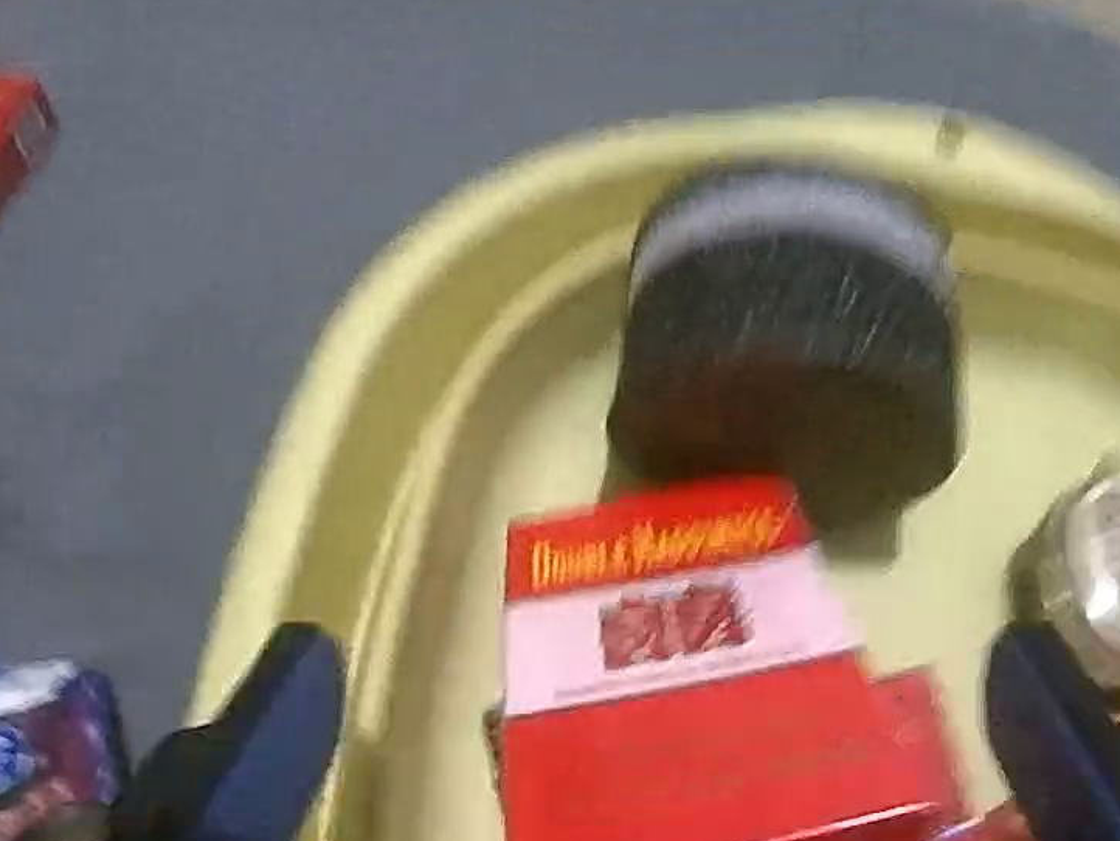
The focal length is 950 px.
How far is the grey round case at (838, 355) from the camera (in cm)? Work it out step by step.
True size: about 6.3 cm
Endpoints: (622, 323), (960, 374)
Apparent size = sqrt((960 - 622)^2 + (374 - 323)^2) = 342 px
Distance from the camera = focal length * true size / apparent size = 950 * 6.3 / 342 = 17.5 cm
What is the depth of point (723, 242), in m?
0.172
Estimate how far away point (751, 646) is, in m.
0.139
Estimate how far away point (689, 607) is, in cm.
14.8
